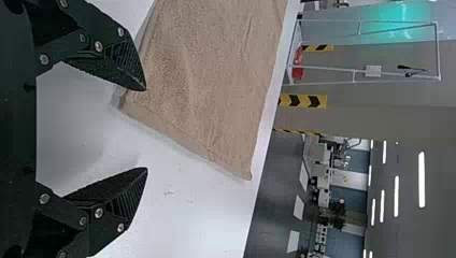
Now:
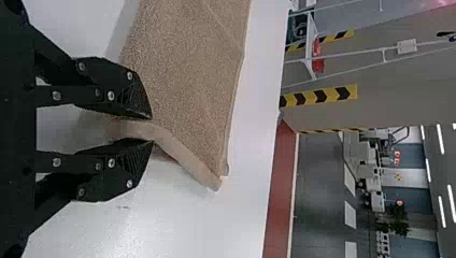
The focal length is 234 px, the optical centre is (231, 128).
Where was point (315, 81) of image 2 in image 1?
[292, 86]
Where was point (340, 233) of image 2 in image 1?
[288, 223]
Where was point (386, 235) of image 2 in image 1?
[325, 228]
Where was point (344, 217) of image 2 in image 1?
[294, 209]
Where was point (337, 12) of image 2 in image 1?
[322, 25]
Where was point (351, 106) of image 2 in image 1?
[319, 114]
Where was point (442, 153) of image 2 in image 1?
[383, 163]
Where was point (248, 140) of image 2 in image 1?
[252, 153]
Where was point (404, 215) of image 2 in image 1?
[343, 212]
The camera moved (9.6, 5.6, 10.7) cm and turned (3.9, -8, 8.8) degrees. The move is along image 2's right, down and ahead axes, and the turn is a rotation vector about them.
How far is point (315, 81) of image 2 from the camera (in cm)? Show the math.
In image 1: (292, 86)
Lens distortion: small
With the camera's turn undone = (292, 86) rotated by (-3.9, 8, -8.8) degrees = (321, 89)
Disparity in y = 89 - 81 = 8 px, too small to triangulate
Depth ≈ 213.3 cm
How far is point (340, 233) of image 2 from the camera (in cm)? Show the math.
In image 1: (288, 223)
Lens distortion: small
With the camera's turn undone = (288, 223) rotated by (-3.9, 8, -8.8) degrees = (343, 234)
Disparity in x = 343 - 340 = 3 px, too small to triangulate
Depth ≈ 504.9 cm
